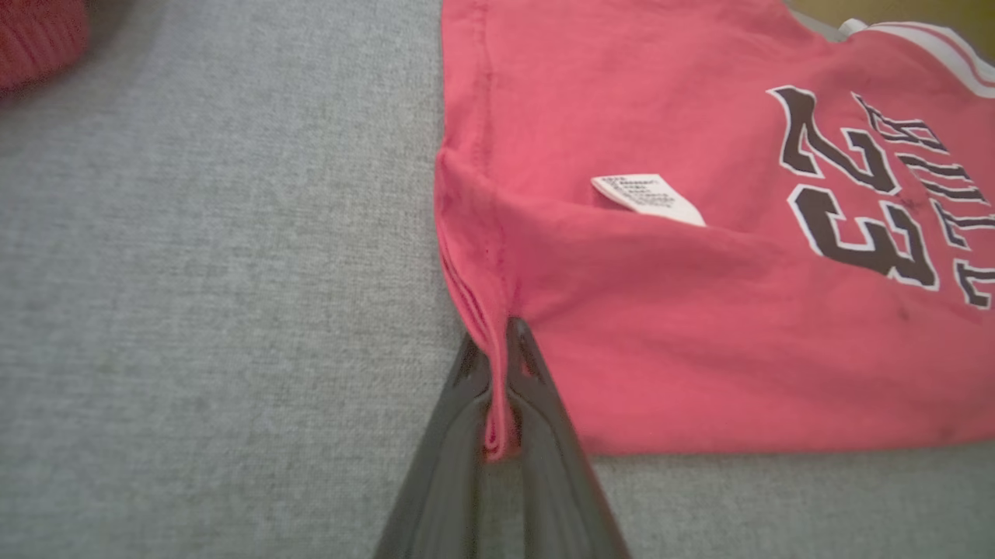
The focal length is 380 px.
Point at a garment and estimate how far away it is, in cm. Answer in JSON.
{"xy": [775, 331], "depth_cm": 11.3}
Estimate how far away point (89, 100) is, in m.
0.098
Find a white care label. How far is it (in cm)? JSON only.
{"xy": [644, 192], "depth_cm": 12.3}
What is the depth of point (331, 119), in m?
0.114
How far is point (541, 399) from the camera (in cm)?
7.6
